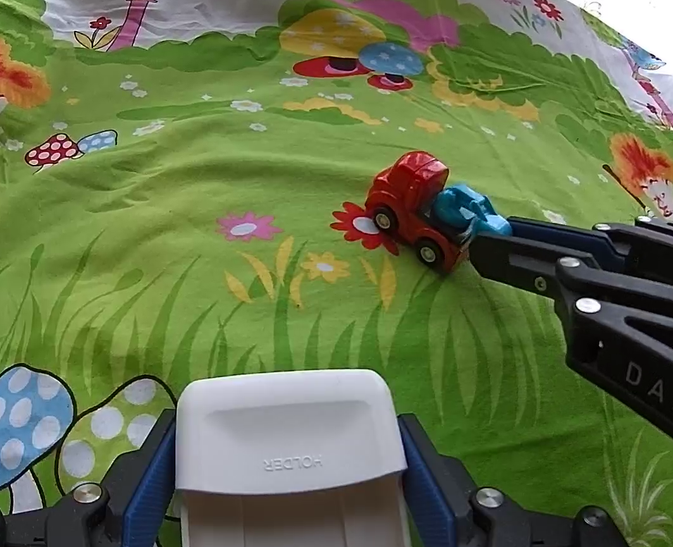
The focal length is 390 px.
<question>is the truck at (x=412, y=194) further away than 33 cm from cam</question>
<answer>nope</answer>
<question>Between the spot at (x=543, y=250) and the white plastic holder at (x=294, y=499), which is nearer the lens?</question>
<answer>white plastic holder at (x=294, y=499)</answer>
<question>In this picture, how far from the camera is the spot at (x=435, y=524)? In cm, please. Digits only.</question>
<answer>7.3</answer>
